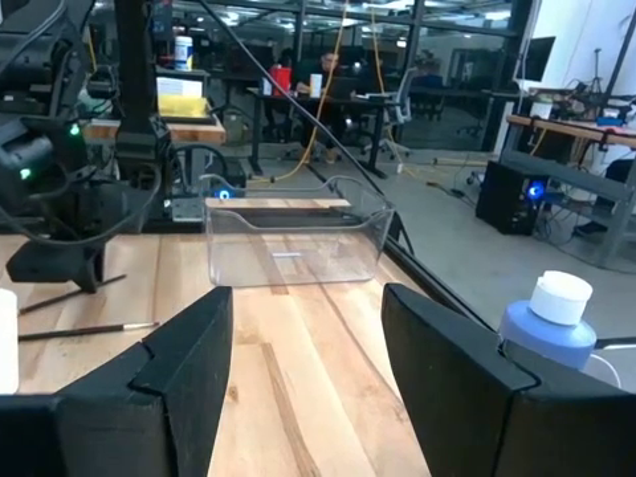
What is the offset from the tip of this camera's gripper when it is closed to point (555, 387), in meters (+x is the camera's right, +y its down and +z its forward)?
(0.032, 0.002, -0.048)

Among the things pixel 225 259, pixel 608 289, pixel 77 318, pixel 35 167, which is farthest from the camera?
pixel 608 289

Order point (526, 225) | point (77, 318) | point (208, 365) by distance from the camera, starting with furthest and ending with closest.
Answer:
1. point (526, 225)
2. point (77, 318)
3. point (208, 365)

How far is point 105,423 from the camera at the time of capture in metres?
0.042

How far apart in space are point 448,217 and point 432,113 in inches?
62.09

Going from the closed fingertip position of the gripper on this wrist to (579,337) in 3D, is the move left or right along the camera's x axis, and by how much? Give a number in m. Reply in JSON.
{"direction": "right", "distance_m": 0.154}

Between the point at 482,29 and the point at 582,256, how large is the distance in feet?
8.382

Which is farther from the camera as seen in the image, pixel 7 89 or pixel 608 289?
pixel 608 289

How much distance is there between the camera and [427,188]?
4.292 meters

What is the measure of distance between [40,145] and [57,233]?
0.102 metres

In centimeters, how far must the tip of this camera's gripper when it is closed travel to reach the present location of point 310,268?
46.9

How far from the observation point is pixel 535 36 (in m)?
4.128

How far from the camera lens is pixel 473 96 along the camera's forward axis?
4.638 metres

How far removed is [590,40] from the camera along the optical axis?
12.307 ft

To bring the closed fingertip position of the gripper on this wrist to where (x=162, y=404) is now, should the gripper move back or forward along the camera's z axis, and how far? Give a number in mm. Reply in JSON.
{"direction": "back", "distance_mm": 52}

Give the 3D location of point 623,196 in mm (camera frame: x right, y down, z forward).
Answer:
(1930, -265, 2899)

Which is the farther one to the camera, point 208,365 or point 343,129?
point 343,129

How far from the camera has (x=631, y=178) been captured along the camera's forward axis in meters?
2.861

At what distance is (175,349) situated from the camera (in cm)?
7.0

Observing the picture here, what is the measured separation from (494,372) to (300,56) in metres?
4.242

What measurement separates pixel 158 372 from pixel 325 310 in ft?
1.557

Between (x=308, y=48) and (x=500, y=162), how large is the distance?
1.961 meters

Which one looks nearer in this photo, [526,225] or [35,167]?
[35,167]

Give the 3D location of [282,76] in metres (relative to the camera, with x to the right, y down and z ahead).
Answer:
(-0.290, -1.316, 3.477)

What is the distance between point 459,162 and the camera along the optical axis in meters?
4.824

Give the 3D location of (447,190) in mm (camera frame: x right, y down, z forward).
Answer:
(1229, -464, 4263)

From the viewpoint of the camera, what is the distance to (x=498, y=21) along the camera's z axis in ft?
14.454
